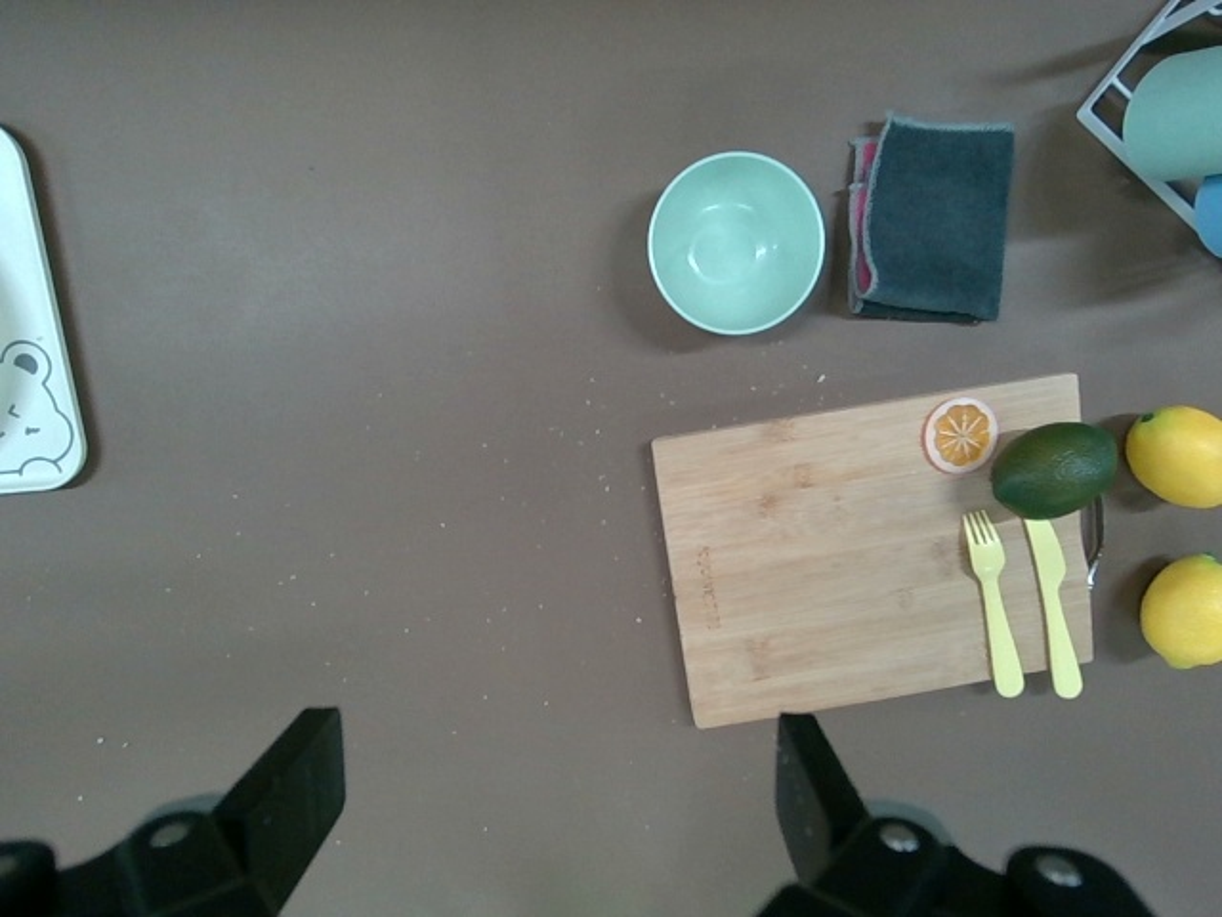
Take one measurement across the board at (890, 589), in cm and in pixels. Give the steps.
True span ≈ 23.5 cm
Opposite edges: (861, 408), (908, 695)
Apparent span = sqrt((908 - 861)^2 + (695 - 408)^2) = 291 px
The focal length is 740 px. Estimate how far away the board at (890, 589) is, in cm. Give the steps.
Depth = focal length * true span / apparent span = 740 * 23.5 / 291 = 59.8 cm
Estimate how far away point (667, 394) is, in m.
0.563
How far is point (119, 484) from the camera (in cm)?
56.6
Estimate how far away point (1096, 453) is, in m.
0.499
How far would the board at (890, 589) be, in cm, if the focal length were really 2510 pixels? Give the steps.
Depth = focal length * true span / apparent span = 2510 * 23.5 / 291 = 202.7 cm
